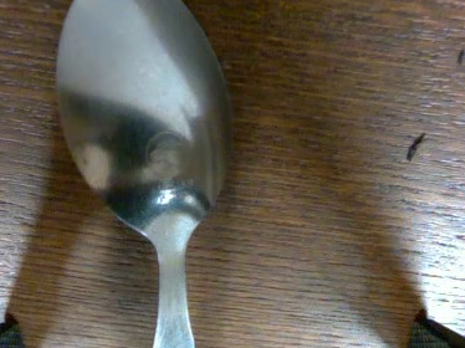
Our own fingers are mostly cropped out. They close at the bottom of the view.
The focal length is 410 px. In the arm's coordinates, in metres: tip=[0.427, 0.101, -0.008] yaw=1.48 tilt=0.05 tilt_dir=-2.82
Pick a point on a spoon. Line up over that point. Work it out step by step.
Spoon: pixel (141, 82)
Spot straight below the gripper: (214, 340)
Gap right in the image ≈ -0.013 m
Gap up in the image ≈ 0.060 m
Image right, in the arm's axes = (cos(yaw), sin(yaw)) = (cos(1.48), sin(1.48)) = (0.091, 0.996)
Image up, in the arm's axes = (-sin(yaw), cos(yaw)) = (-0.996, 0.091)
Move = gap right × image right + gap up × image up = -0.013 × (0.091, 0.996) + 0.060 × (-0.996, 0.091) = (-0.061, -0.007) m
New position = tip + move = (0.427, 0.101) + (-0.061, -0.007) = (0.366, 0.094) m
Distance to move = √((-0.061)² + (-0.007)²) = 0.061 m
Lined up already (within 0.02 m)? 0.061 ≥ 0.02, so no
